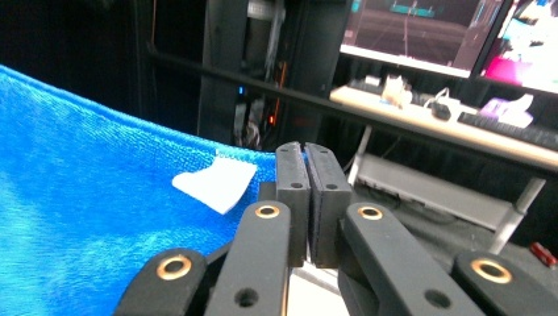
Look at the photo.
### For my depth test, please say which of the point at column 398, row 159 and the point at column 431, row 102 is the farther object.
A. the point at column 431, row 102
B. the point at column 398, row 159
B.

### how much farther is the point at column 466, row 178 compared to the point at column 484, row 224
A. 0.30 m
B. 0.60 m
A.

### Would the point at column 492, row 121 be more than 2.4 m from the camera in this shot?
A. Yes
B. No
B.

